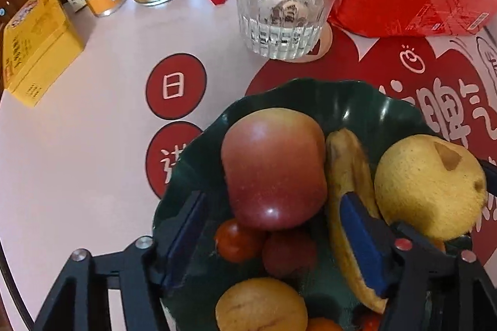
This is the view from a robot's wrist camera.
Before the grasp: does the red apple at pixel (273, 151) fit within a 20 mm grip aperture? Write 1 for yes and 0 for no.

0

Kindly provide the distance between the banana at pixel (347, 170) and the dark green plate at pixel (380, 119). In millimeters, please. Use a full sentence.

As the crow flies, the banana at pixel (347, 170) to the dark green plate at pixel (380, 119) is 58 mm.

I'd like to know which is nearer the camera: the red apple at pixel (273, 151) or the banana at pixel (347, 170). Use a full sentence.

From the camera's viewpoint, the closer of the red apple at pixel (273, 151) and the banana at pixel (347, 170) is the red apple.

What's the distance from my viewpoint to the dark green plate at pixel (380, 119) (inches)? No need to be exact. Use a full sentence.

The distance between the lens and the dark green plate at pixel (380, 119) is 7 in.

